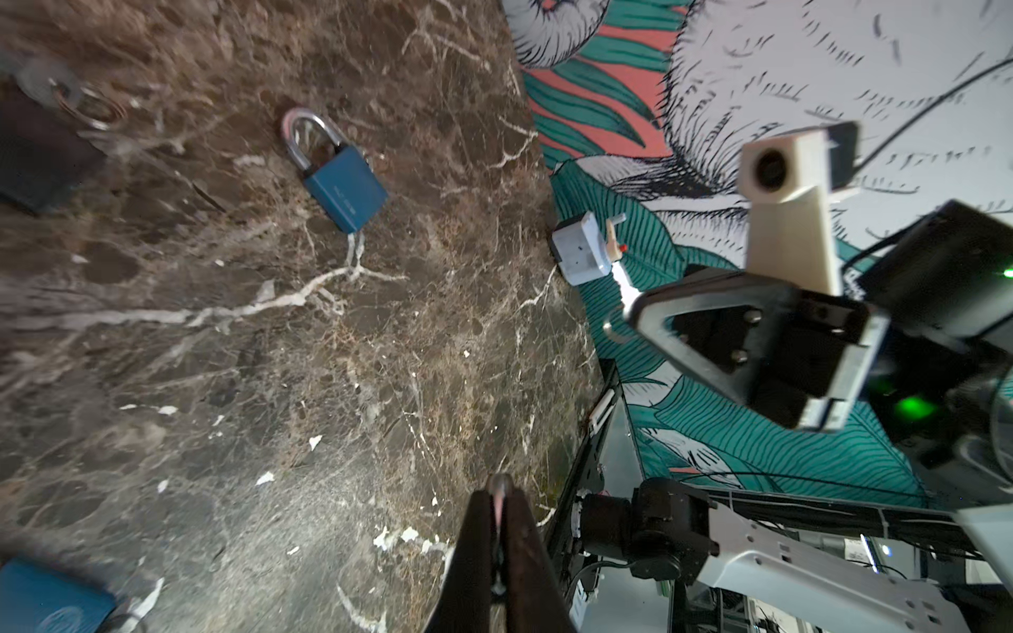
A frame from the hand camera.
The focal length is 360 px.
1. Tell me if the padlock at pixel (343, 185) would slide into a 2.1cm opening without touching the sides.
No
